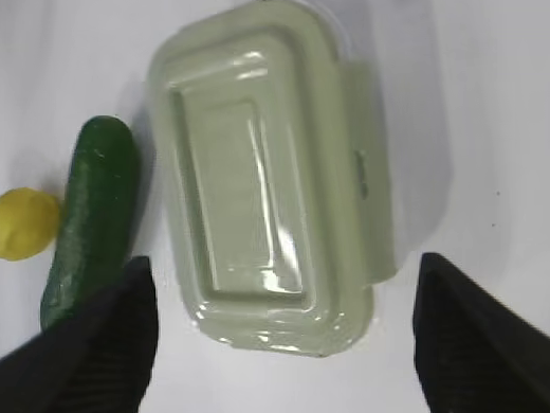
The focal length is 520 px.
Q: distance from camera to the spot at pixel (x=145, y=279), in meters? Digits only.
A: 0.110
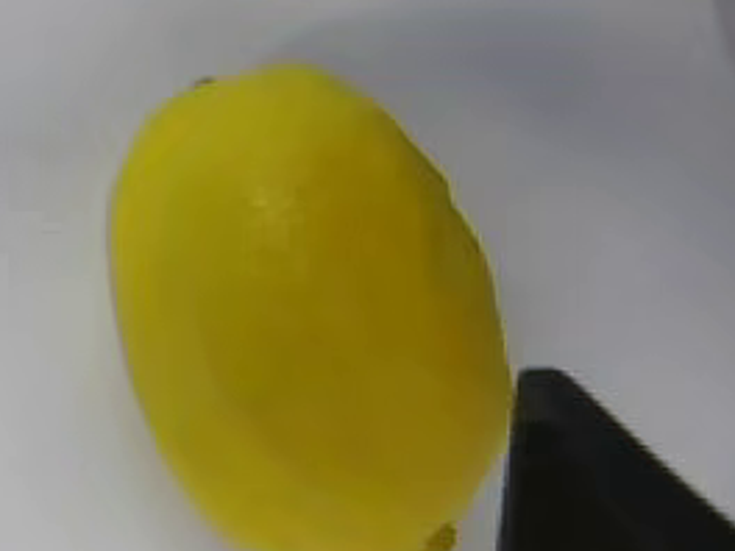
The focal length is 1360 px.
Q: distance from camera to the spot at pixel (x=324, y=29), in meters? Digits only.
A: 0.233
